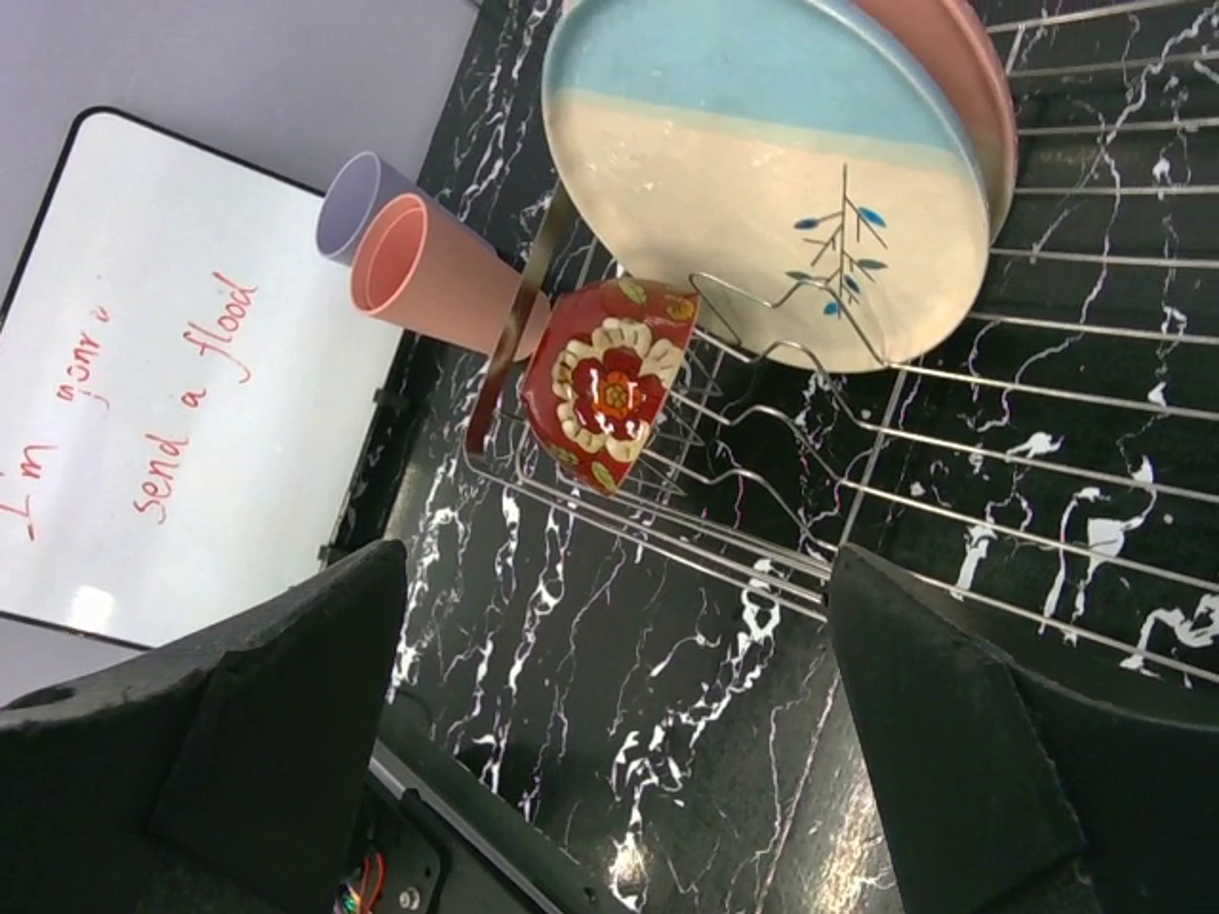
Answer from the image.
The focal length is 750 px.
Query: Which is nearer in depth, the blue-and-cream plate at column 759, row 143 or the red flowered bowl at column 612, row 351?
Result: The blue-and-cream plate, it seems.
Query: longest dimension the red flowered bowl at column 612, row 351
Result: My estimate is 9.8 centimetres.
